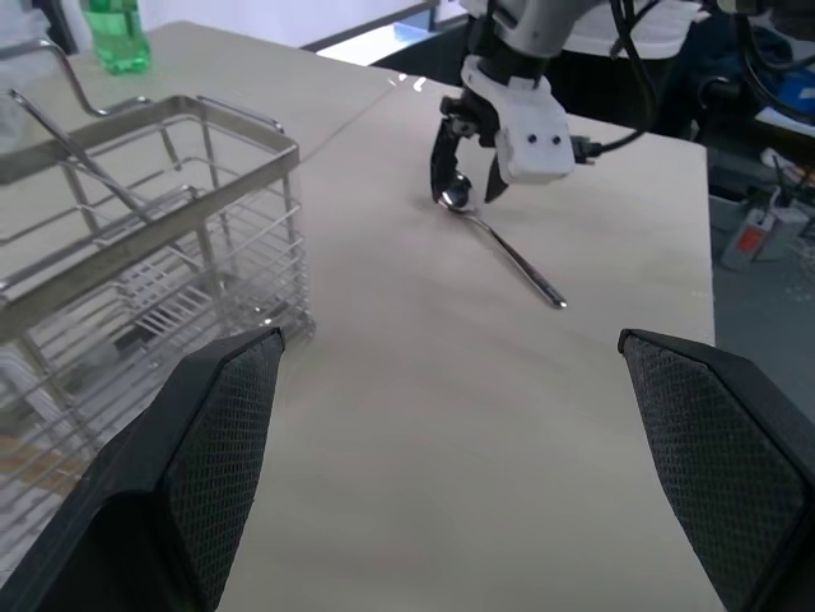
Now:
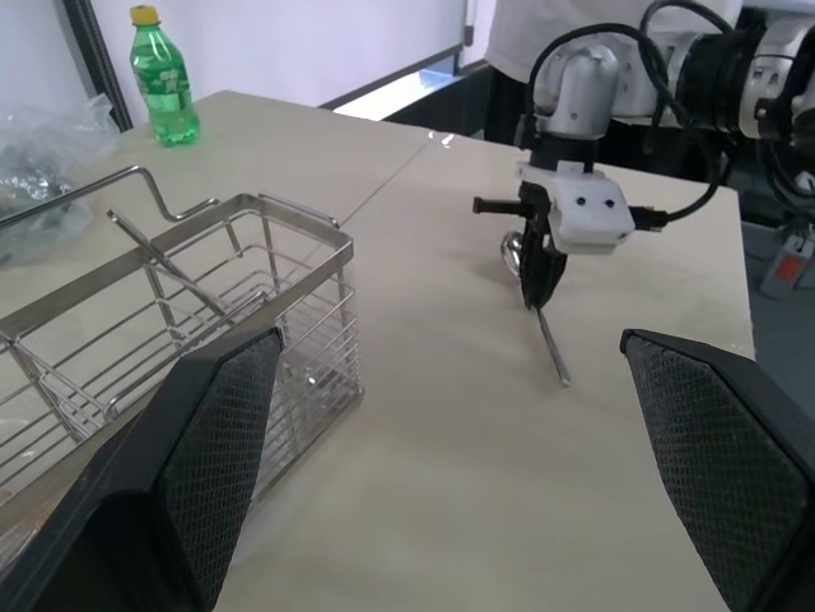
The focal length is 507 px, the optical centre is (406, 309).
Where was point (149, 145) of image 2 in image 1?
[93, 72]
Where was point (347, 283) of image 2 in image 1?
[293, 197]
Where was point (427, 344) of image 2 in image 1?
[383, 280]
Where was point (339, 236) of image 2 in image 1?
[283, 142]
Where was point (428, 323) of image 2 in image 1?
[385, 259]
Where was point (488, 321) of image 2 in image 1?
[448, 260]
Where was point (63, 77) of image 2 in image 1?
out of view
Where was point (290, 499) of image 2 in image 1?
hidden
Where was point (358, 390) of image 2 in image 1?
[307, 321]
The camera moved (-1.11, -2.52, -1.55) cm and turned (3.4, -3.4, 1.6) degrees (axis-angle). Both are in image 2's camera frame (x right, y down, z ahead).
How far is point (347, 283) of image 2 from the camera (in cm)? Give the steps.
Match in image 1: (293, 197)
Lens distortion: small
Corrected for the turn = (293, 197) rotated by (-3.4, 3.4, -1.6) degrees = (323, 232)
Parallax in y = 232 - 283 = -51 px
Pixels from centre = 232 - 309 = -77 px
Depth = (focal length * move down - pixels from centre * move ahead) / parallax = (507 * (-2.52) - (-77) * (-1.55)) / (-51) = (-1277.64 - 119.35) / (-51) = -1396.99 / (-51) = 27.4 cm
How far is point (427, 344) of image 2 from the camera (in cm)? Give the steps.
Match in image 1: (383, 280)
Lens distortion: small
Corrected for the turn = (383, 280) rotated by (-3.4, 3.4, -1.6) degrees = (413, 310)
Parallax in y = 310 - 344 = -34 px
Pixels from centre = 310 - 309 = 1 px
Depth = (focal length * move down - pixels from centre * move ahead) / parallax = (507 * (-2.52) - 1 * (-1.55)) / (-34) = (-1277.64 - (-1.55)) / (-34) = -1276.09 / (-34) = 37.5 cm
